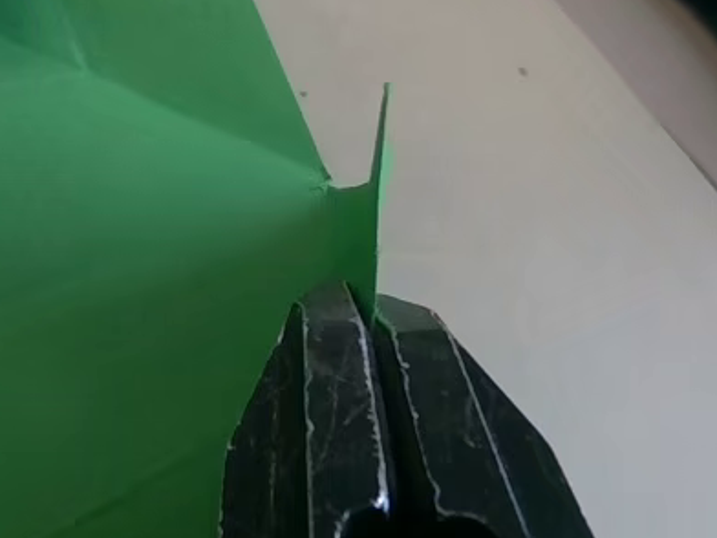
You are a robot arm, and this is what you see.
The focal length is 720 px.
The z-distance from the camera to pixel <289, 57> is 0.14m.
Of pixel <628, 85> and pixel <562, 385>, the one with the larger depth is pixel <628, 85>.
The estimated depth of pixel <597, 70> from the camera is 0.21m.
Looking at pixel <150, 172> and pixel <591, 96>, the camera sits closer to pixel <150, 172>.
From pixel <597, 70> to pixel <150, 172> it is 0.14m.
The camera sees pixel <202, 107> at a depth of 0.13m.
